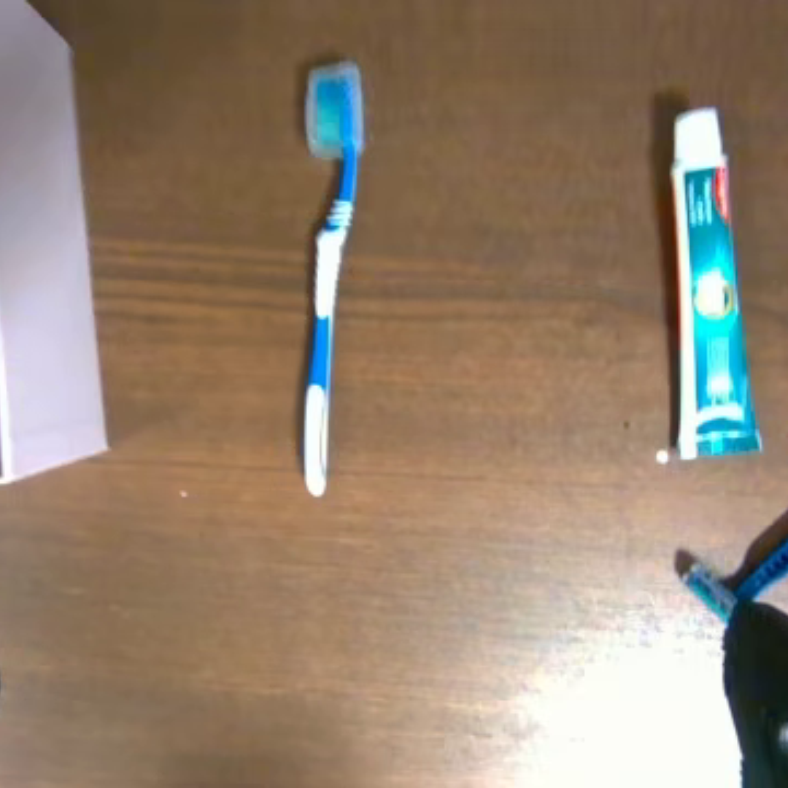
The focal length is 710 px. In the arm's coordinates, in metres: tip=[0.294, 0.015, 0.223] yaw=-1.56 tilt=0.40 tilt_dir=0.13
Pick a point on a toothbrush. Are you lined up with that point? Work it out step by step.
Toothbrush: at (331, 97)
Going straight down, the gripper lands at: (360, 452)
Error right in the image ≈ -0.013 m
Error up in the image ≈ 0.157 m
Image right, in the arm's axes = (cos(yaw), sin(yaw)) = (cos(-1.56), sin(-1.56)) = (0.011, -1.000)
Image up, in the arm's axes = (-sin(yaw), cos(yaw)) = (1.000, 0.011)
Move = error right × image right + error up × image up = -0.013 × (0.011, -1.000) + 0.157 × (1.000, 0.011) = (0.157, 0.015) m
New position = tip + move = (0.294, 0.015) + (0.157, 0.015) = (0.451, 0.030) m
Length of the move = √(0.157² + 0.015²) = 0.158 m
Lined up (within 0.02 m)? 0.158 ≥ 0.02, so no
